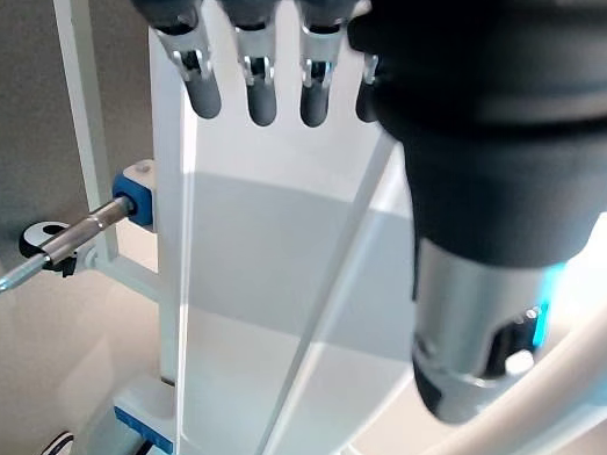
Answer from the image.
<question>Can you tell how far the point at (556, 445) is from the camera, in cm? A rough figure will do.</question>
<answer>About 23 cm.</answer>
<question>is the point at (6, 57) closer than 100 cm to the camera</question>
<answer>Yes.</answer>
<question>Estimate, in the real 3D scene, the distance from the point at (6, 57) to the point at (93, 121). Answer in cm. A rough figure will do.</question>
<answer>About 16 cm.</answer>
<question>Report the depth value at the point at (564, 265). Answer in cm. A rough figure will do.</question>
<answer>About 6 cm.</answer>
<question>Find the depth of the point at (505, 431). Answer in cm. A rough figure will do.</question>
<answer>About 26 cm.</answer>
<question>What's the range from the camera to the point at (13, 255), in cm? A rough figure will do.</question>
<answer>About 61 cm.</answer>
